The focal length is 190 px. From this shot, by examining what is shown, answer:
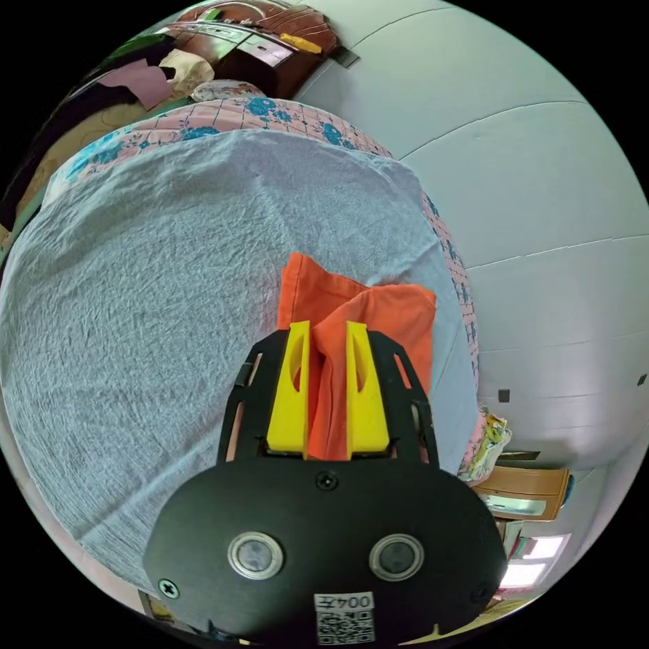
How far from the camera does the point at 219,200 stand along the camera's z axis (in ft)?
0.666

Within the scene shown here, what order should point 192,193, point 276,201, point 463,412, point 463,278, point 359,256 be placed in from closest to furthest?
point 192,193, point 276,201, point 359,256, point 463,412, point 463,278

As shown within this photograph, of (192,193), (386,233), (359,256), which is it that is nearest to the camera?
(192,193)

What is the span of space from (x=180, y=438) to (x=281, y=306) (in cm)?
19.0

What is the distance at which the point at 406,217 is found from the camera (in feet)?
1.699

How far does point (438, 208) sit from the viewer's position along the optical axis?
32.41 inches

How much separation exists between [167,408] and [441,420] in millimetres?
720

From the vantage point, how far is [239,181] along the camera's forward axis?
214mm

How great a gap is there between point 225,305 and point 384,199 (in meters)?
0.482

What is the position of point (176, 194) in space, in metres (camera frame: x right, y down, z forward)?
(-0.178, -0.156, 0.164)

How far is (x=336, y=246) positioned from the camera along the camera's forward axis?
321 millimetres

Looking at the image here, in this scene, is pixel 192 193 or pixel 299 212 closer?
pixel 192 193

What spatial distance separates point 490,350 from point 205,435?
5.600 ft

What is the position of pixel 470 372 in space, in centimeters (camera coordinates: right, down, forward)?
(73.9, 23.9, 80.8)

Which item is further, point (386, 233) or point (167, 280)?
point (386, 233)

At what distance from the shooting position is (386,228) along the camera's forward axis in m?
0.432

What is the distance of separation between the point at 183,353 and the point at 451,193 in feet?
3.885

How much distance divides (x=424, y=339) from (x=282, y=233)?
0.378 meters

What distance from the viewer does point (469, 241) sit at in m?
0.833

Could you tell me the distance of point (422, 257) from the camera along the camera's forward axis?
0.537 metres

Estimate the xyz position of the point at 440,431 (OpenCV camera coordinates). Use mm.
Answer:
(392, 363, 535)

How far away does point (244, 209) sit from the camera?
224 millimetres

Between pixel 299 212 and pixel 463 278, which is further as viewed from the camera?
pixel 463 278
